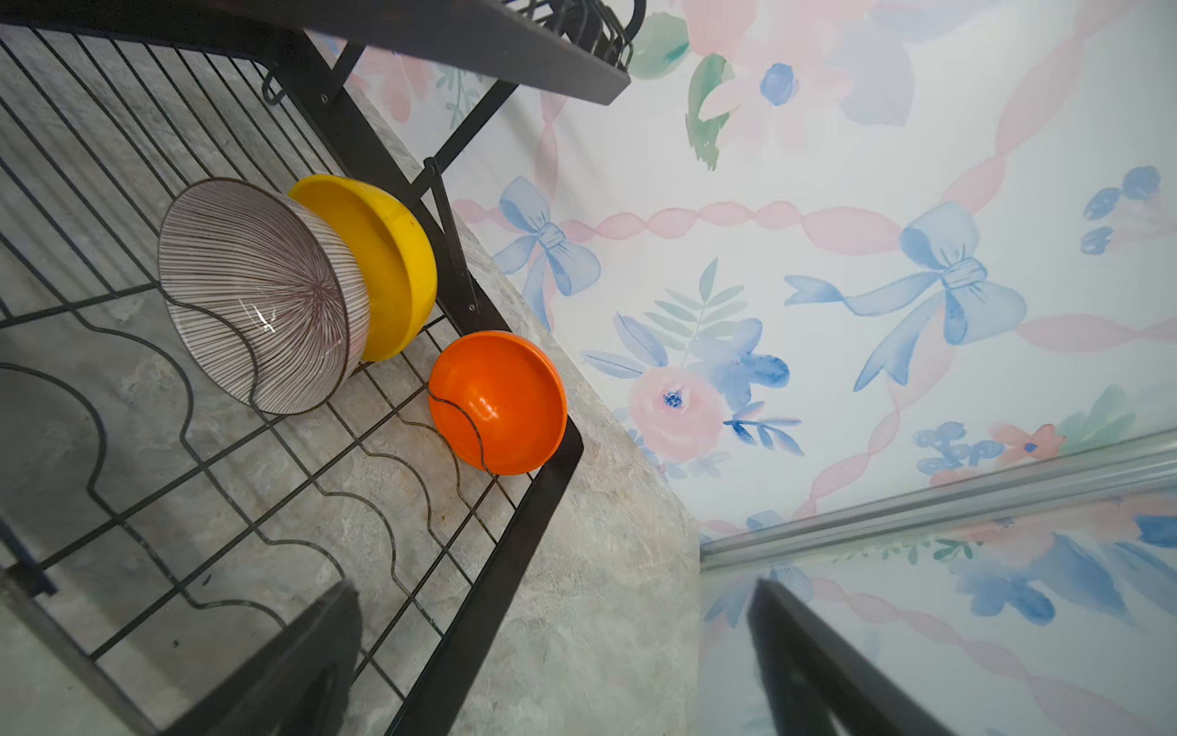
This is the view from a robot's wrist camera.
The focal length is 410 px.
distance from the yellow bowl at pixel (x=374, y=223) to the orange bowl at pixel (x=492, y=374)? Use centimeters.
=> Around 13 cm, point to point.
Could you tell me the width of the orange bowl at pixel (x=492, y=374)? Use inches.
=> About 4 in, judging by the image.
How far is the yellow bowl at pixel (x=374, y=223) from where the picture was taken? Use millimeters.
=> Somewhere near 240 mm.
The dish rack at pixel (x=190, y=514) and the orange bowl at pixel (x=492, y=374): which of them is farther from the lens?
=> The orange bowl is farther.
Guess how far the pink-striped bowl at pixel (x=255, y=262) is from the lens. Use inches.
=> The camera is 9 in from the pink-striped bowl at pixel (x=255, y=262).
